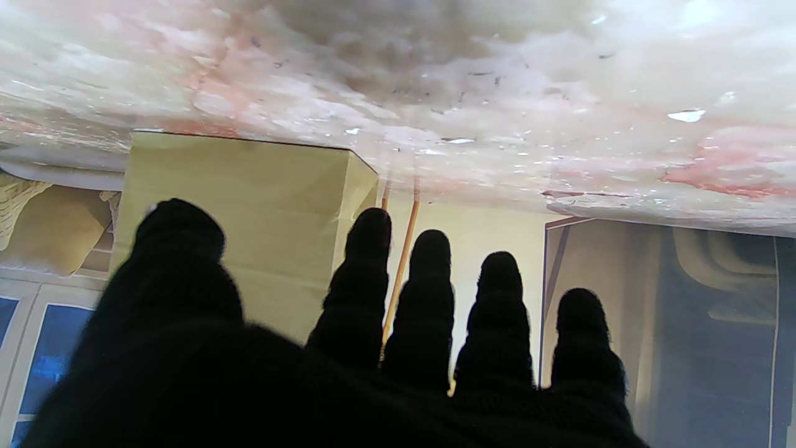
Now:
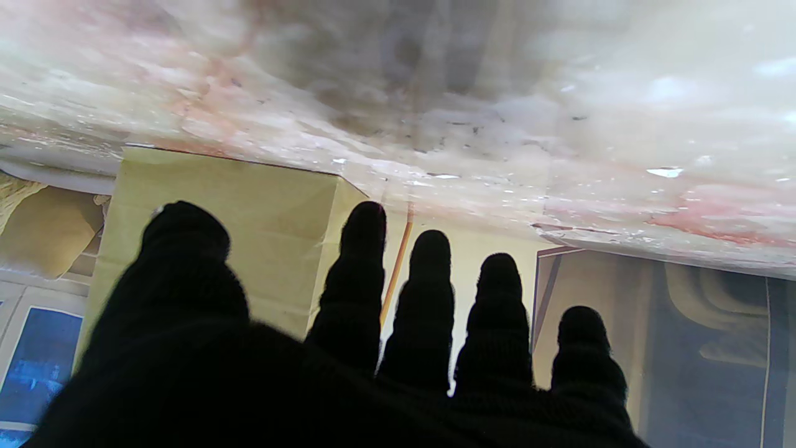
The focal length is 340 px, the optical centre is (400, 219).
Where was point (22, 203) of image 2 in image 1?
[29, 203]
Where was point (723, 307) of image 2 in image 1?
[732, 269]
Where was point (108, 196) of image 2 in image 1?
[114, 192]
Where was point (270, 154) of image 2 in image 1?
[282, 129]
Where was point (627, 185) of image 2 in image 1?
[646, 135]
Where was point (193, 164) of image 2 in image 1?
[203, 147]
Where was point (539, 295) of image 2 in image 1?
[548, 268]
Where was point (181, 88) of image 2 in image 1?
[198, 54]
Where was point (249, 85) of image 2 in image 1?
[269, 45]
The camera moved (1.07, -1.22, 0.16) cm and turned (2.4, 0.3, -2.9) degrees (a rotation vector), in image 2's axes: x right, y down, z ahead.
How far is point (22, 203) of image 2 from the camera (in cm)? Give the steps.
Match in image 1: (29, 203)
Lens distortion: too large to triangulate
Estimated depth ≈ 73.5 cm
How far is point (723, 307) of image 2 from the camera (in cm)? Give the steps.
Match in image 1: (732, 269)
Lens distortion: small
Corrected for the turn = (732, 269) rotated by (-2.4, -0.3, 2.9) degrees = (728, 300)
Shift in y = 300 - 307 = -7 px, too small to triangulate
Estimated depth ≈ 53.4 cm
